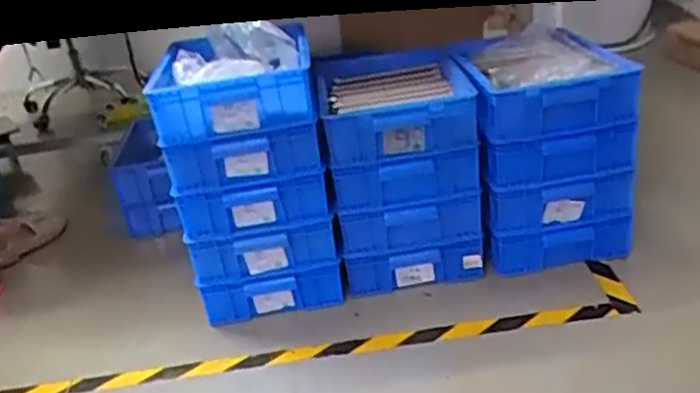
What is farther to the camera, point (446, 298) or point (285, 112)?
point (446, 298)

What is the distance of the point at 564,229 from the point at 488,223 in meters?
0.172

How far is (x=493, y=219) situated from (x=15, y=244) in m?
1.164

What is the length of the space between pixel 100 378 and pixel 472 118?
0.812m

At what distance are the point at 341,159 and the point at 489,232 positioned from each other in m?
0.356

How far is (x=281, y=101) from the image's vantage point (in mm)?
1120

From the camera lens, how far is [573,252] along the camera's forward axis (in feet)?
4.798

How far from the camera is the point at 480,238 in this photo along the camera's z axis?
137.0 cm

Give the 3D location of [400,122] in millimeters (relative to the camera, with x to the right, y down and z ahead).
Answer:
(86, -128, 1190)

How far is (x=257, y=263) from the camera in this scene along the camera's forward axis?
131.1 centimetres

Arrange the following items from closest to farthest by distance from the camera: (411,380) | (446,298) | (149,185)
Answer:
(411,380), (446,298), (149,185)

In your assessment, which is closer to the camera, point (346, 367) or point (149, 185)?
point (346, 367)

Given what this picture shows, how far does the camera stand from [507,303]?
4.784ft

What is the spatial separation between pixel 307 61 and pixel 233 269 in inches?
16.88

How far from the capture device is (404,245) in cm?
134.1

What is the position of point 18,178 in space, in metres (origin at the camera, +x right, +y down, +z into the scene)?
(-1.047, -0.057, 2.193)

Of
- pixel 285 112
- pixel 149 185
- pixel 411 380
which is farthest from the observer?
pixel 149 185

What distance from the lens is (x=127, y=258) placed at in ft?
5.442

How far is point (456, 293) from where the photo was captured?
1.428 m

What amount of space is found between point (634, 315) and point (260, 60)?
0.837 meters

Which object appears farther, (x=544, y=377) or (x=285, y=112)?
(x=544, y=377)

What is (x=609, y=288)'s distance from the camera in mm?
1378

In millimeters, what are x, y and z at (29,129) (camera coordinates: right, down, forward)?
(-1063, -221, 2300)
